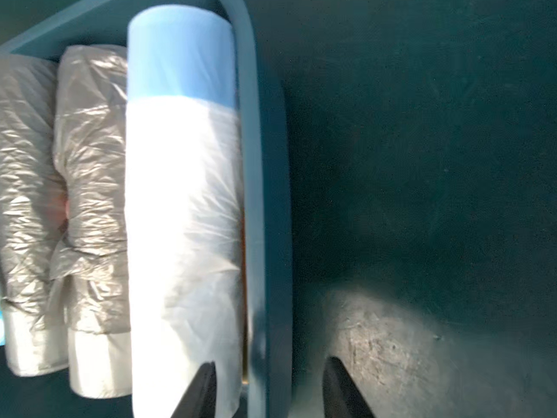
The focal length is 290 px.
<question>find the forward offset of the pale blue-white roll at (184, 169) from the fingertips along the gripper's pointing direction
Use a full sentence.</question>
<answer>Counting only the direction the gripper points, the pale blue-white roll at (184, 169) is ahead of the jaw tips by 0.039m.</answer>
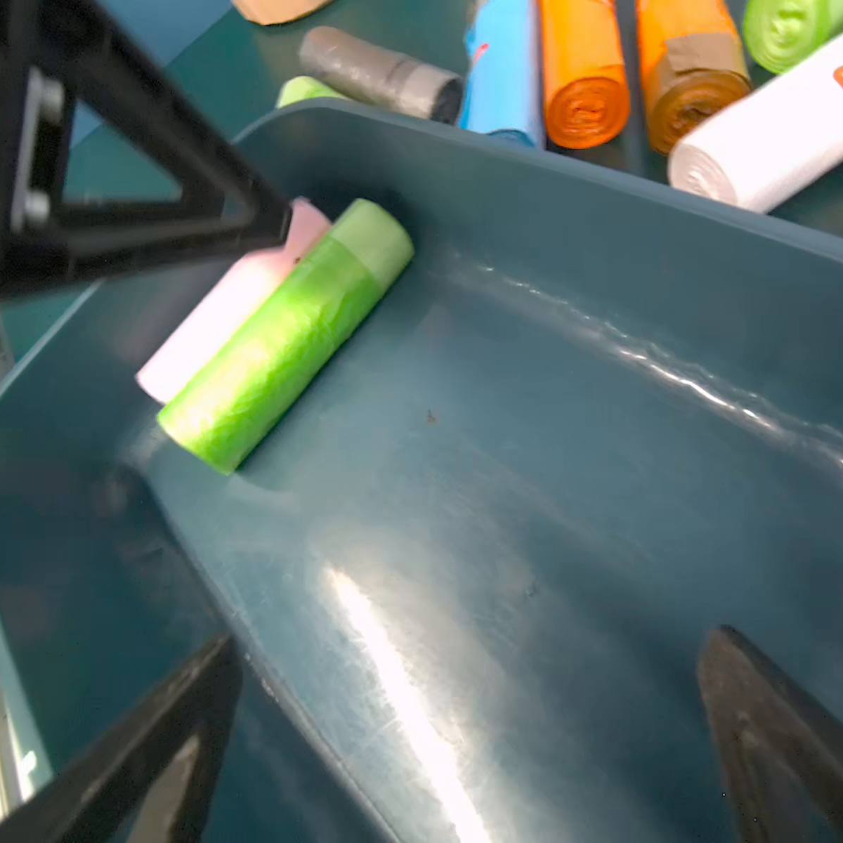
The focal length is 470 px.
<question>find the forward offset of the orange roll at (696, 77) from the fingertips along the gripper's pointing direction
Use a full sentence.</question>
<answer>Counting only the direction the gripper points, the orange roll at (696, 77) is ahead of the jaw tips by 0.205m.</answer>
